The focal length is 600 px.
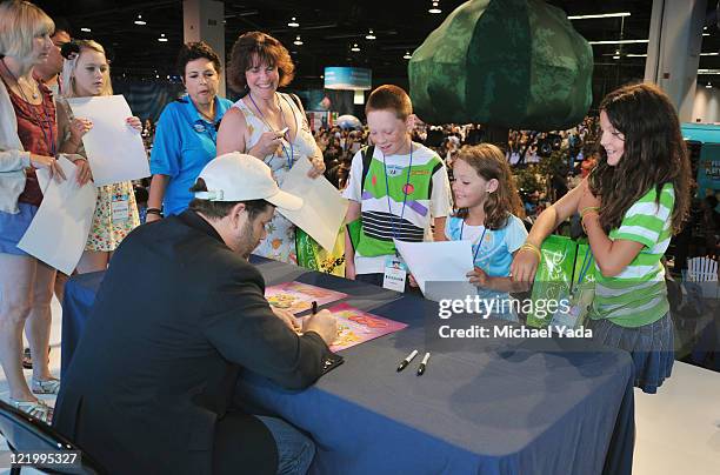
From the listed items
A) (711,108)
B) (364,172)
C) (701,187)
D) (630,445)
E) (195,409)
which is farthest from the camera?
(711,108)

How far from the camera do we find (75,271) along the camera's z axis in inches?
120

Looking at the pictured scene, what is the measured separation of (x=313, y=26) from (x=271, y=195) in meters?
13.3

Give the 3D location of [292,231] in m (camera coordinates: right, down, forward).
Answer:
(-0.28, -0.03, 2.49)

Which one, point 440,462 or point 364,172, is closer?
point 440,462

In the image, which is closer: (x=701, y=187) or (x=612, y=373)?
(x=612, y=373)

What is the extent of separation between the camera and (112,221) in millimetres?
2750

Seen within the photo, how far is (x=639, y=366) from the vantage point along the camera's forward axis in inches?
68.1

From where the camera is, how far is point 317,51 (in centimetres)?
1995

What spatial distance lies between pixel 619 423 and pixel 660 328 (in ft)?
1.08

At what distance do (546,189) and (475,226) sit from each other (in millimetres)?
2848

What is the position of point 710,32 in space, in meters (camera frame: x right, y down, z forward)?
(5.88, -3.45, 10.08)

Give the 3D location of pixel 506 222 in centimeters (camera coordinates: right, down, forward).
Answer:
(50, -5, 206)

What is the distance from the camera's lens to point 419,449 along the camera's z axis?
3.77ft

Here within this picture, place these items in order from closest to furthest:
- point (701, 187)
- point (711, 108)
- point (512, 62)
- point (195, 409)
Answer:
point (512, 62) → point (195, 409) → point (701, 187) → point (711, 108)

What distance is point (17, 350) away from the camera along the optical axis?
2418 mm

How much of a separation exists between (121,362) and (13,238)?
1288 mm

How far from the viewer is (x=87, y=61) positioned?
2.64 metres

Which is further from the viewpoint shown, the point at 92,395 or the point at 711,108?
the point at 711,108

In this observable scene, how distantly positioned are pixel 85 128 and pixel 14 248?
1.90 ft

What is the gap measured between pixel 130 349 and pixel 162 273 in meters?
0.18

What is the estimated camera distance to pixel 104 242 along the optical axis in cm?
272

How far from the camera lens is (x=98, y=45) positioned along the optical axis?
2.66 m
